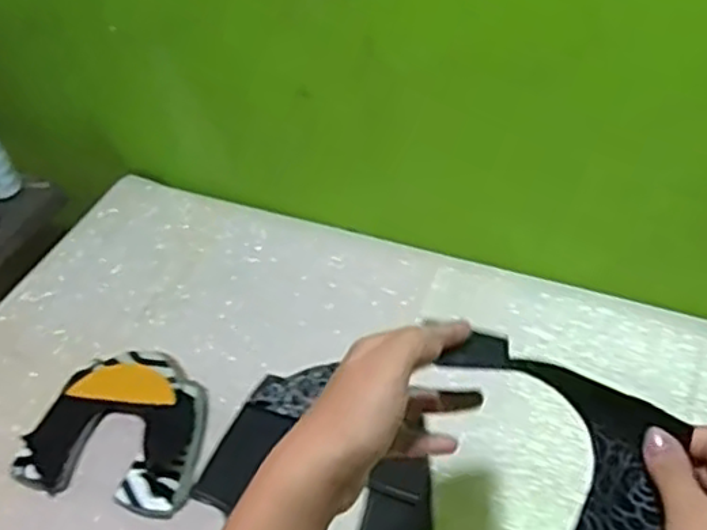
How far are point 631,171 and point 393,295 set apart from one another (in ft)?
0.867

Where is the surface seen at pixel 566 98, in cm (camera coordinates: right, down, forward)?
(18.4, -14.4, 70.6)

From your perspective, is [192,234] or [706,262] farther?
[192,234]

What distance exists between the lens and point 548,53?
68.6 centimetres

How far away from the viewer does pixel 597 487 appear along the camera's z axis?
1.359 ft

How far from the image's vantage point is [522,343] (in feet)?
2.536

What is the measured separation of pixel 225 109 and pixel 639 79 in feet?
1.462

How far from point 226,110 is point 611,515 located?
639 millimetres

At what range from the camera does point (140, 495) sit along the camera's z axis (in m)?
0.681

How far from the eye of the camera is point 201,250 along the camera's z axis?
36.55 inches

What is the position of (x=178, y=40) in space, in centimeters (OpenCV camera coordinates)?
(-18.8, -24.1, 86.2)

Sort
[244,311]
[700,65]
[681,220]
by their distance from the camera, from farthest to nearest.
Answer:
[244,311], [681,220], [700,65]

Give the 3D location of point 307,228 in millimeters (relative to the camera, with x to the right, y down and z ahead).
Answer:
(-53, -42, 936)

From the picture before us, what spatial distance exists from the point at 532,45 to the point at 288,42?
0.755 ft

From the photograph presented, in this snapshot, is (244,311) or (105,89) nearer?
(244,311)

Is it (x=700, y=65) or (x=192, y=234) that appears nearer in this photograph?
(x=700, y=65)

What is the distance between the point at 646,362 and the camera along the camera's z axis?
74.8cm

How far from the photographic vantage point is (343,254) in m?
0.898

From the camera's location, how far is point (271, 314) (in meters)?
0.852

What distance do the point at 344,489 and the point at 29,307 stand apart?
593 mm

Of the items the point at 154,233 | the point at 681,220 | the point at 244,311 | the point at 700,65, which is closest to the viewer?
the point at 700,65

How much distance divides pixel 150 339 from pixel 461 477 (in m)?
0.351

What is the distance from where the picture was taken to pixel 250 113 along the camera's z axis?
2.899 ft
